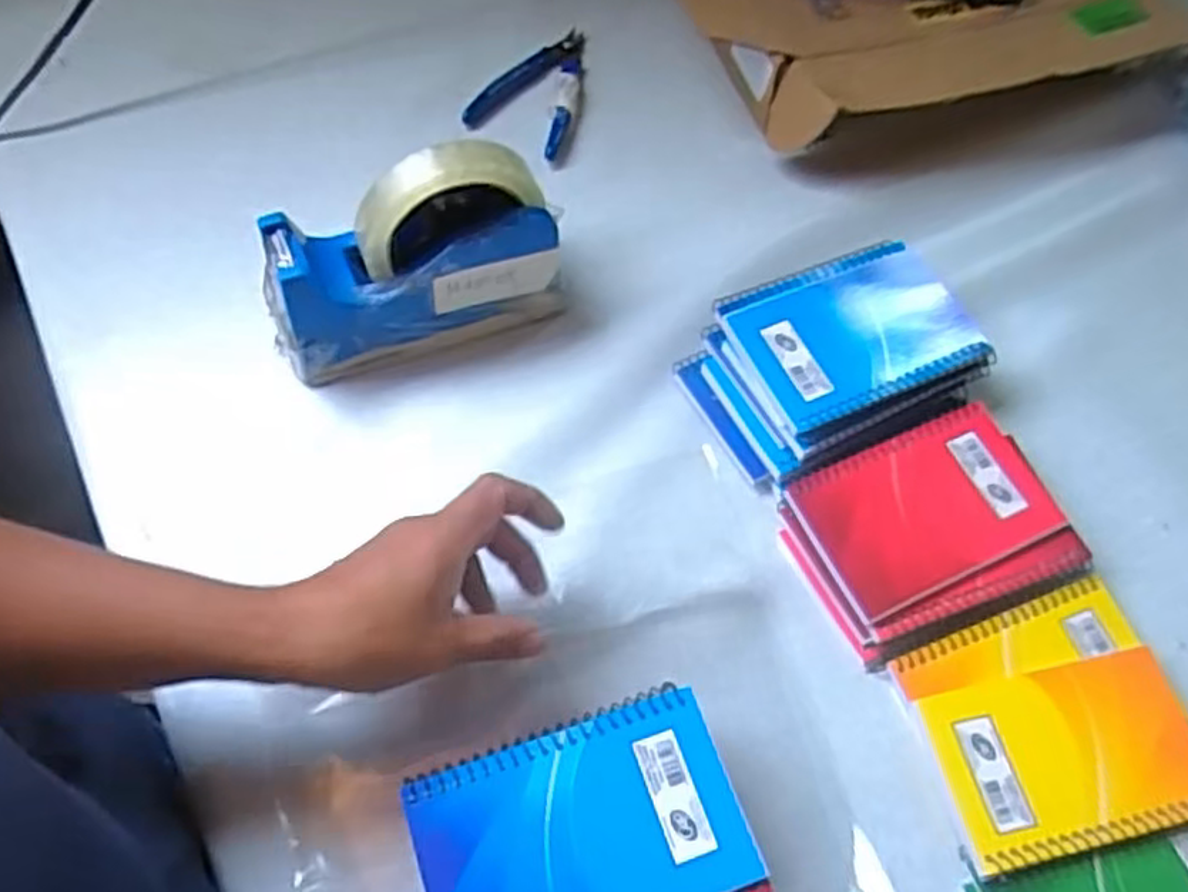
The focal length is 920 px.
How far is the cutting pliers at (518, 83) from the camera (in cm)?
63.4
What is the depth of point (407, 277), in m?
0.47
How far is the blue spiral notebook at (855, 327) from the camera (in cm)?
52.6
